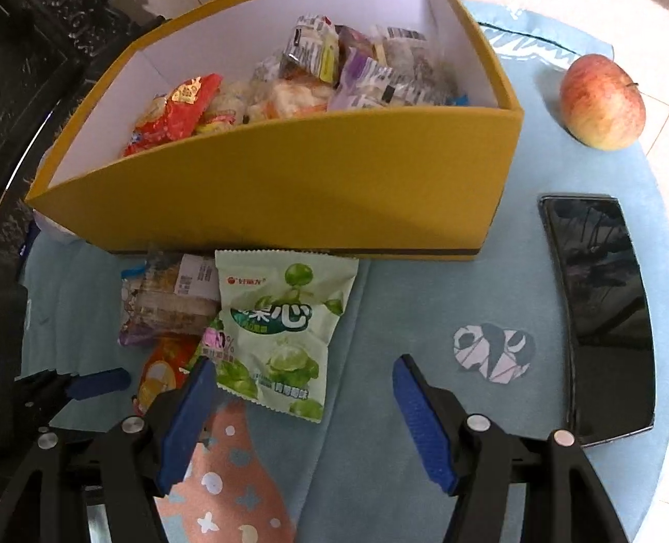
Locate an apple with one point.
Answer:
[602, 102]

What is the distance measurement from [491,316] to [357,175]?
0.116 m

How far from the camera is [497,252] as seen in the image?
0.183 m

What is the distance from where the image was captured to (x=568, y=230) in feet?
0.555

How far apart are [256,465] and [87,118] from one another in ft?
1.104

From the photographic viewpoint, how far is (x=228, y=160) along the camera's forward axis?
118mm

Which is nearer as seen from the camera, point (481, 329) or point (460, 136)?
point (460, 136)

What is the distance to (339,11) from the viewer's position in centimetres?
22.1

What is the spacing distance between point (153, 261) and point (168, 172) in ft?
0.354

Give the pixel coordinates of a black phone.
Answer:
(600,304)

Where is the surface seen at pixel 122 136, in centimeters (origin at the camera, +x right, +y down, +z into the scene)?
(-22.1, -14.8, 26.2)

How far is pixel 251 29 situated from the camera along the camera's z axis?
24.3 centimetres

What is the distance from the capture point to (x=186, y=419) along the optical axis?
7.8 centimetres

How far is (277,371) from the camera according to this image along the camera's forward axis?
16.6 centimetres

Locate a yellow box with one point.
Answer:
(310, 190)

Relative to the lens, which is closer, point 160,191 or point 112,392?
point 160,191

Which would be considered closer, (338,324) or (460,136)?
(460,136)

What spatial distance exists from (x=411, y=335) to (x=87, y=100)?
355 mm

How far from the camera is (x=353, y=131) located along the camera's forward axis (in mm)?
98

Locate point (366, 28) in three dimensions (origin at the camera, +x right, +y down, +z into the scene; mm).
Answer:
(36, -231, 237)
